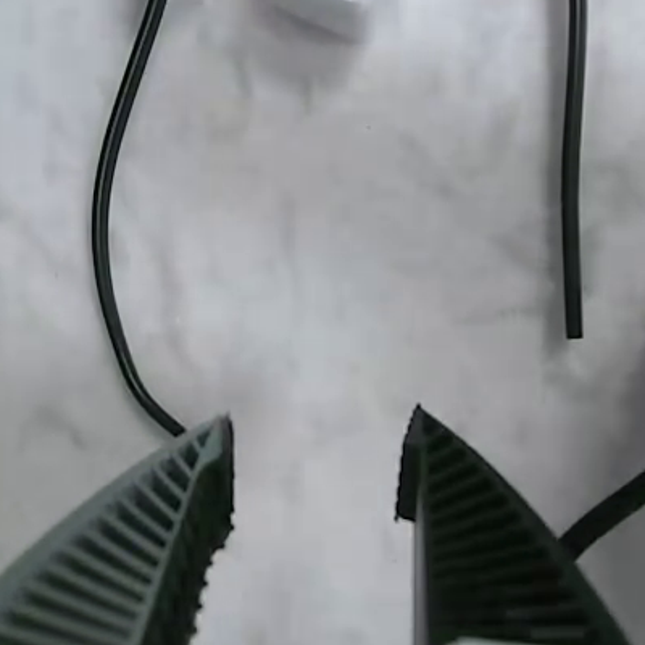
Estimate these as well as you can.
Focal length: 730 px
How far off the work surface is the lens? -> 17.6 cm
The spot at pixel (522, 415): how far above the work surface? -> 0.0 cm
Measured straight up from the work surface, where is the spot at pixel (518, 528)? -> 7.8 cm
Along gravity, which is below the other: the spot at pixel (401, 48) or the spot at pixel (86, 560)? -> The spot at pixel (401, 48)
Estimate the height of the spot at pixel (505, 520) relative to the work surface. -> 7.6 cm
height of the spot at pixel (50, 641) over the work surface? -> 9.9 cm
